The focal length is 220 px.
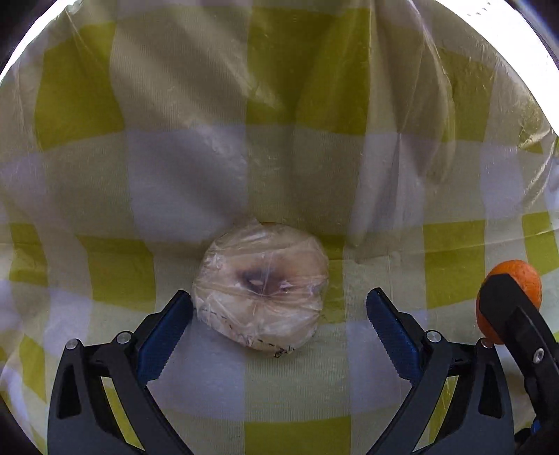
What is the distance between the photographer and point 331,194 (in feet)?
0.348

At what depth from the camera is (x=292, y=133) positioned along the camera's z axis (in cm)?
8.8

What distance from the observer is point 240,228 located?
109 millimetres

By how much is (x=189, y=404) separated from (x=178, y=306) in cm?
5.8

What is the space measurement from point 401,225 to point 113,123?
0.528 feet

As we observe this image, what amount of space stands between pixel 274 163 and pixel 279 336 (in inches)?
2.94

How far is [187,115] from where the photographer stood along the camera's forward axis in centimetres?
7.2

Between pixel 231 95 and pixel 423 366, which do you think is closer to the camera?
pixel 423 366

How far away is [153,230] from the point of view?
0.098 m

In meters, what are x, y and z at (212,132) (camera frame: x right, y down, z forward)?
(-0.028, -0.041, 0.079)

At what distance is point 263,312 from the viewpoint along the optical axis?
0.278ft

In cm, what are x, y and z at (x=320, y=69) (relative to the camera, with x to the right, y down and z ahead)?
(1.6, -6.7, 6.9)

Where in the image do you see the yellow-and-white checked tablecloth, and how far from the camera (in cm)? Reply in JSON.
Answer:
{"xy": [196, 175], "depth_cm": 8.9}

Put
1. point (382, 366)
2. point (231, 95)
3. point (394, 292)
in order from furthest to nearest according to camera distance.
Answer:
point (394, 292) > point (382, 366) > point (231, 95)

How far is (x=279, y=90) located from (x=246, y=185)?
4.6 centimetres

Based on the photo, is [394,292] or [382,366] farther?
[394,292]

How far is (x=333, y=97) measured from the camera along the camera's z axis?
0.076 metres

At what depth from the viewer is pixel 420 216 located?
0.116 m
